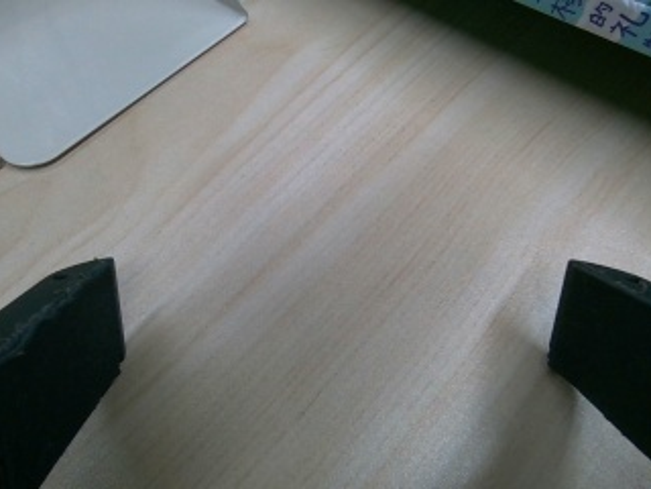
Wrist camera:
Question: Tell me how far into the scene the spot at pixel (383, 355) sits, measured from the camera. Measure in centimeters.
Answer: 9.8 centimeters

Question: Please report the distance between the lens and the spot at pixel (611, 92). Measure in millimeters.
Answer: 137 millimeters

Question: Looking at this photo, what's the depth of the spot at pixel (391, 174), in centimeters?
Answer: 12.0 centimeters

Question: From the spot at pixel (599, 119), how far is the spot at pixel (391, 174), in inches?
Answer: 2.6 inches

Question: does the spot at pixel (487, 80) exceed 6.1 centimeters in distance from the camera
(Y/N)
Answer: Y

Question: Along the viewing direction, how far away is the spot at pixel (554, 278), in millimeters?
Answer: 108 millimeters

